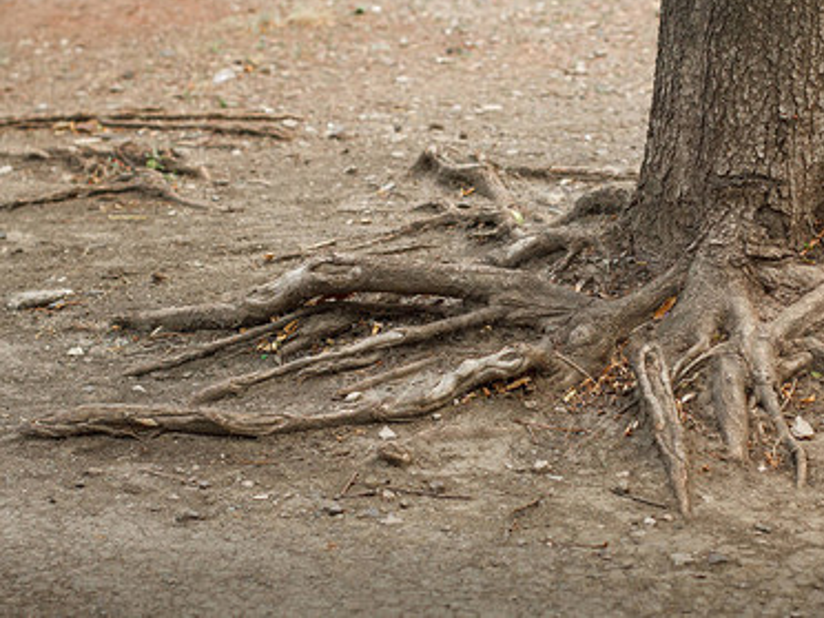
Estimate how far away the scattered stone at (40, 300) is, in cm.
1225.8
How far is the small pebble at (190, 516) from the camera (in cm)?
797.3
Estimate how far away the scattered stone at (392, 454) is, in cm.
854.7
